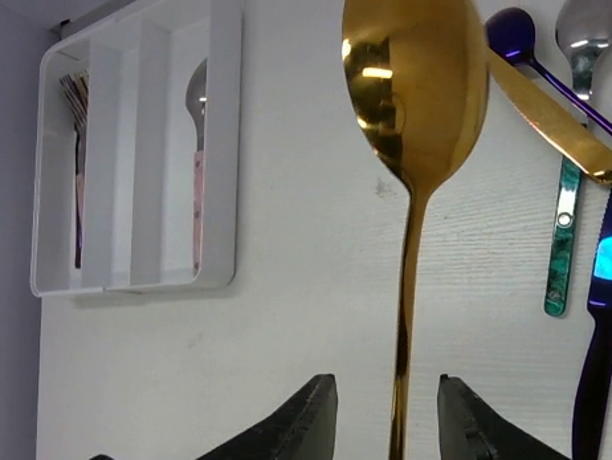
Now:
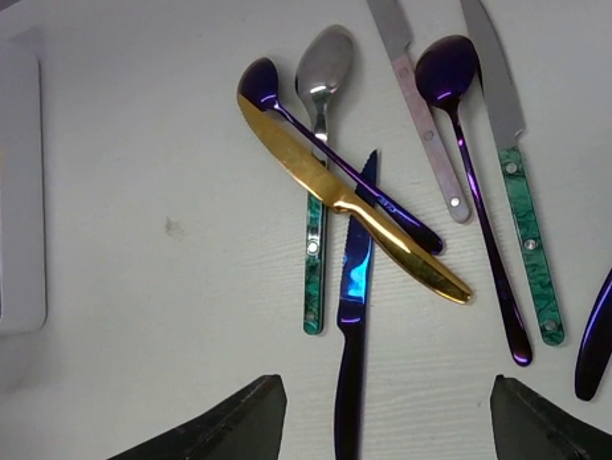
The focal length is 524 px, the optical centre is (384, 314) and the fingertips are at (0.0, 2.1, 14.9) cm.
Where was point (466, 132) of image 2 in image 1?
out of view
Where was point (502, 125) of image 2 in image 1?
out of view
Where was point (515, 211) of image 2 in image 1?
out of view
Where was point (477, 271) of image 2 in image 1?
out of view
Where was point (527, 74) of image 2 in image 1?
out of view
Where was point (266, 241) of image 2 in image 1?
[499, 210]
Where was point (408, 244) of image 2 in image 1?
out of view
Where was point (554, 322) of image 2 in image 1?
out of view
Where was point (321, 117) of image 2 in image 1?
[587, 74]
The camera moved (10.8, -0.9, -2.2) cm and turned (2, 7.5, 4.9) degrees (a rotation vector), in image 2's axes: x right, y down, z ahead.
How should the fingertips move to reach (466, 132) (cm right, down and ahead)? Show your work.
Match in image 1: out of view, so can't triangulate
Depth: about 31.5 cm
Right of the camera = (x - centre x) * depth / focal length = (466 - 384) * 31.5 / 524 = 4.9 cm
Down from the camera = (y - centre y) * depth / focal length = (132 - 314) * 31.5 / 524 = -10.9 cm
From the fingertips = (right, down, depth) - fingertips = (4.9, -10.9, 31.5) - (0.0, 2.1, 14.9) = (4.9, -13.0, 16.6) cm
Between the fingers? no
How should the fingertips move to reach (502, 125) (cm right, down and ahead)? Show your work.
Match in image 1: out of view, so can't triangulate
Depth: about 30.3 cm
Right of the camera = (x - centre x) * depth / focal length = (502 - 384) * 30.3 / 524 = 6.8 cm
Down from the camera = (y - centre y) * depth / focal length = (125 - 314) * 30.3 / 524 = -10.9 cm
From the fingertips = (right, down, depth) - fingertips = (6.8, -10.9, 30.3) - (0.0, 2.1, 14.9) = (6.8, -13.0, 15.4) cm
Between the fingers? no
